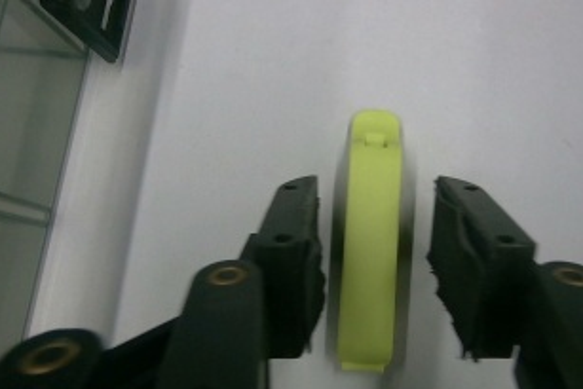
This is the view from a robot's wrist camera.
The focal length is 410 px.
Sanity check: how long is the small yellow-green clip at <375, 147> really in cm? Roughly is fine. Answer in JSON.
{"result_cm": 6}

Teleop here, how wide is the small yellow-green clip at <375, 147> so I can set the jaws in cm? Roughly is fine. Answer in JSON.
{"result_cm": 1}

